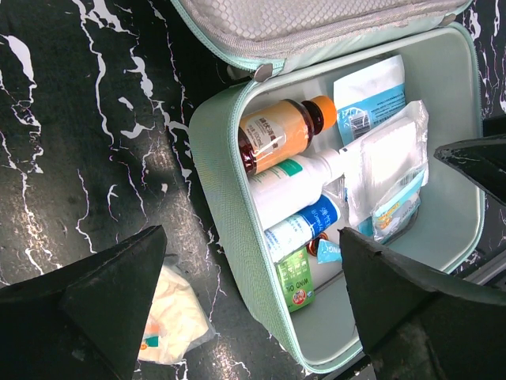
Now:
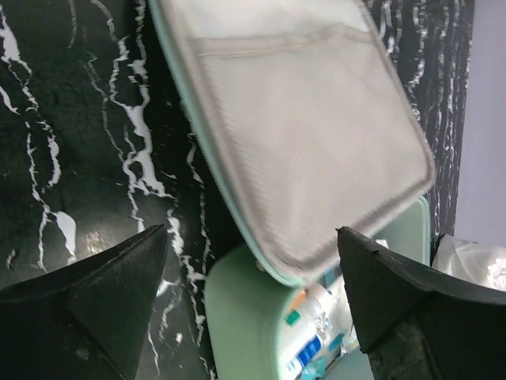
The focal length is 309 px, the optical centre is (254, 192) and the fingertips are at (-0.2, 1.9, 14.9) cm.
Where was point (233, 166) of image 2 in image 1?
out of view
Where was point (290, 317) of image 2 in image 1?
[288, 167]
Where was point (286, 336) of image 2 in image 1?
[282, 184]
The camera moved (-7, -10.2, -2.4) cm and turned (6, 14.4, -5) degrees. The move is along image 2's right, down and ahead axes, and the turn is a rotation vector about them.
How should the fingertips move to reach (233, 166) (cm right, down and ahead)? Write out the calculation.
In image 1: out of view, so can't triangulate
Depth ≈ 17.2 cm
Right of the camera = (x - centre x) × depth / focal length = (233 - 254) × 17.2 / 309 = -1.2 cm
Down from the camera = (y - centre y) × depth / focal length = (166 - 192) × 17.2 / 309 = -1.4 cm
From the fingertips = (right, down, depth) - fingertips = (-1.2, -1.4, 17.2) - (-0.2, 1.9, 14.9) = (-1.0, -3.3, 2.3) cm
Between the fingers? no
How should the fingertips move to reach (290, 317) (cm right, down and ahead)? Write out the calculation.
In image 1: (288, 167)
Lens distortion: small
Corrected for the turn = (288, 167) rotated by (-6, -14.4, 5) degrees = (211, 199)
Shift in y = 199 - 317 = -118 px
Pixels from centre = 199 - 192 = 7 px
Depth = (focal length × move down - pixels from centre × move ahead) / shift = (309 × (-10.2) - 7 × (-2.4)) / (-118) = (-3151.8 - (-16.8)) / (-118) = -3135 / (-118) = 26.6 cm
Right of the camera = (x - centre x) × depth / focal length = (290 - 254) × 26.6 / 309 = 3.1 cm
Down from the camera = (y - centre y) × depth / focal length = (317 - 192) × 26.6 / 309 = 10.8 cm
From the fingertips = (right, down, depth) - fingertips = (3.1, 10.8, 26.6) - (-0.2, 1.9, 14.9) = (3.3, 8.9, 11.7) cm
Between the fingers? no
